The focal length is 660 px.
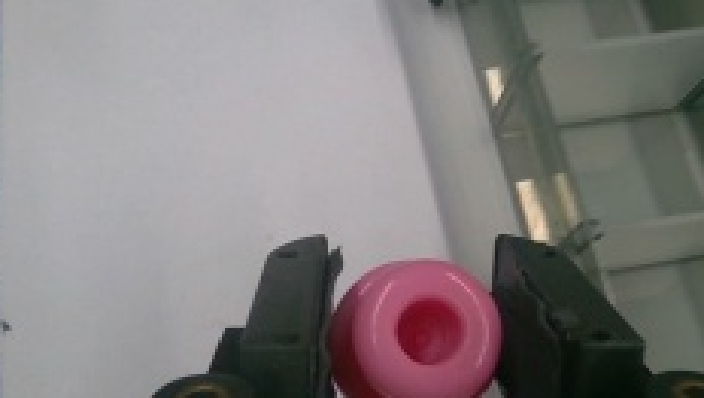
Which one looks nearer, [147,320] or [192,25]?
[147,320]

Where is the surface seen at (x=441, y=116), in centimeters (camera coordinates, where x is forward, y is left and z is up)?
(20.7, -2.8, 2.5)

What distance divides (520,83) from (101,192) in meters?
0.120

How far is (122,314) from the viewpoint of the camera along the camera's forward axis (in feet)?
0.582

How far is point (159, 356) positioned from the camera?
0.568 feet

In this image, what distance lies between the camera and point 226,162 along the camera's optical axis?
197mm

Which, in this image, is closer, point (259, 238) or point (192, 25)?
point (259, 238)

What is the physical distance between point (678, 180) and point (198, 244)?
0.476ft

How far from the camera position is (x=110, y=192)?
0.628ft

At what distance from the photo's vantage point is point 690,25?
202 millimetres

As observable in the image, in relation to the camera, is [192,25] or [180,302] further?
[192,25]

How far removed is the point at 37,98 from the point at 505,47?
0.138 m

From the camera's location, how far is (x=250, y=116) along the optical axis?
0.204 metres

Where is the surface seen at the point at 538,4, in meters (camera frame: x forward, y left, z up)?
(0.225, -0.062, 0.065)

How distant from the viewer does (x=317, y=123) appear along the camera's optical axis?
0.204 m

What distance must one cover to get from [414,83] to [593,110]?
5.5 centimetres

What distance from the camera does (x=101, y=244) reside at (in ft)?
0.607

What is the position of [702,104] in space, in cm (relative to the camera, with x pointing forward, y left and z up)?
(20.1, -10.6, 2.8)

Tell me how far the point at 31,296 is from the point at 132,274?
2.7cm

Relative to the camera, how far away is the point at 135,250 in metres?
0.185

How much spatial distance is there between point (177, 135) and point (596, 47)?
0.392 ft
